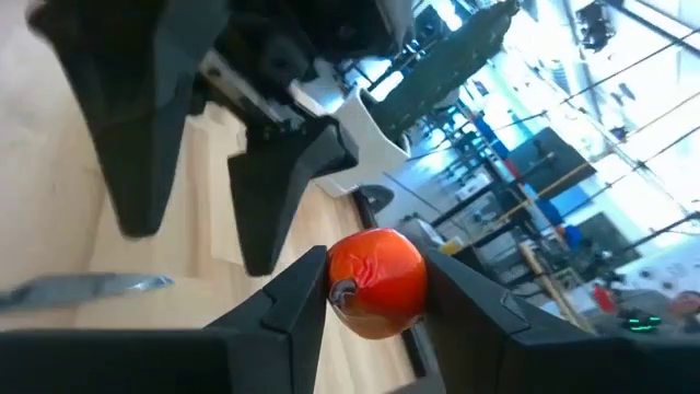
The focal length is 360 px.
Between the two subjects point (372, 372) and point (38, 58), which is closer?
point (38, 58)

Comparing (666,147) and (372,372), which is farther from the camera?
(666,147)

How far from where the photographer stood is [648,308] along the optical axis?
7.767 feet

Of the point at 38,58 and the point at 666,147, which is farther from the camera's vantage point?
the point at 666,147

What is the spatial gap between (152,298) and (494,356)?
0.869 feet

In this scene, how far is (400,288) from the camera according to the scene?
88mm

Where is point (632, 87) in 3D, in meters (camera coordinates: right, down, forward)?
(3.098, -1.218, 3.805)

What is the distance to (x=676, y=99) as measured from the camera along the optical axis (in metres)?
3.575

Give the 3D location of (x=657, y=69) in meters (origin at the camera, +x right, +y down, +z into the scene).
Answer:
(3.200, -1.336, 3.615)

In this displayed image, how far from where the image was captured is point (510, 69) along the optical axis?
448.1 cm

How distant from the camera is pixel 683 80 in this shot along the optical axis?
11.517 feet

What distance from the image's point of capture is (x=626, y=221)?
2958mm

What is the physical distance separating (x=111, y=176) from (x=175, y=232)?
22.3 cm

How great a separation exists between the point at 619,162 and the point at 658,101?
857 millimetres

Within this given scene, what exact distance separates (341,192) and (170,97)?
0.479 m

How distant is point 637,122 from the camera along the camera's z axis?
3.806 m

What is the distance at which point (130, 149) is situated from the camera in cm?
10.3

